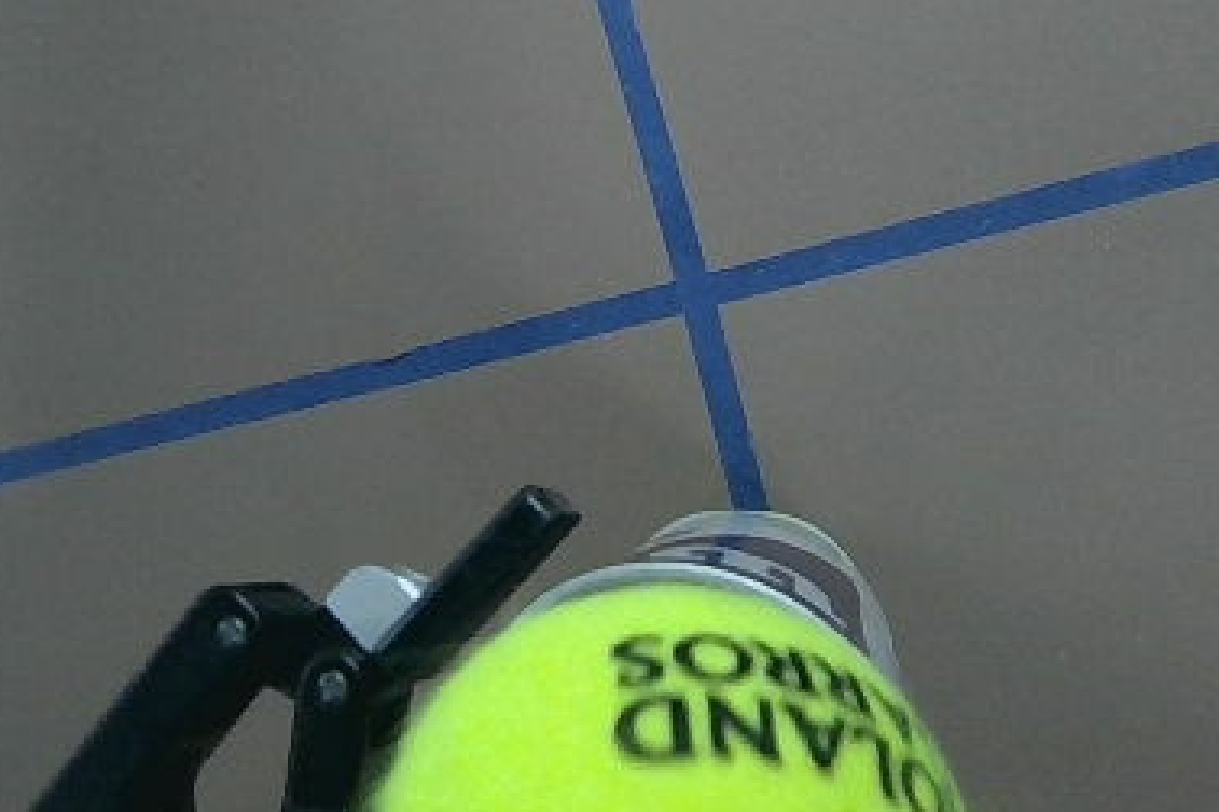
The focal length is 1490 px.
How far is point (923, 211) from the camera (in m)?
0.431
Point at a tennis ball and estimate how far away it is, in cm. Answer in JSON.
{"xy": [664, 781], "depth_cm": 12.8}
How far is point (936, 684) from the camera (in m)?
0.415
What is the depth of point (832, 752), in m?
0.134
